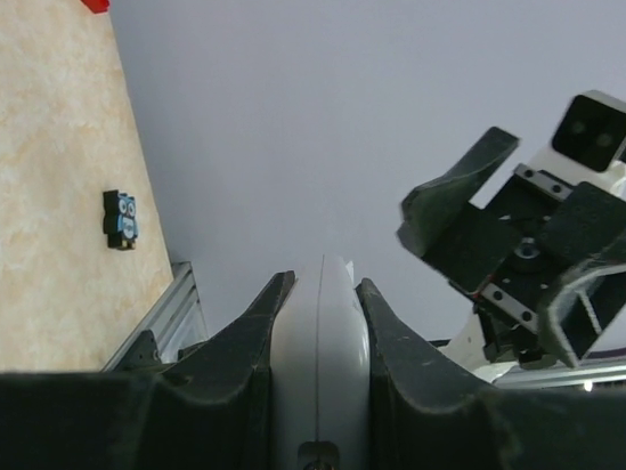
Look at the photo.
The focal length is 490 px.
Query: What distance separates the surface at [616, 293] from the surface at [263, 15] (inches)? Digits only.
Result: 24.7
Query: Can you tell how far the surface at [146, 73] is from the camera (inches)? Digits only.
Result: 29.6
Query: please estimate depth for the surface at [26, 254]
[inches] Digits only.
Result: 17.6
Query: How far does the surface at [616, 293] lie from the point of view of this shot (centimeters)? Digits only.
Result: 26.0
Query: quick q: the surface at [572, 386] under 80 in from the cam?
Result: yes
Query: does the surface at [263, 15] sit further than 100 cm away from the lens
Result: no
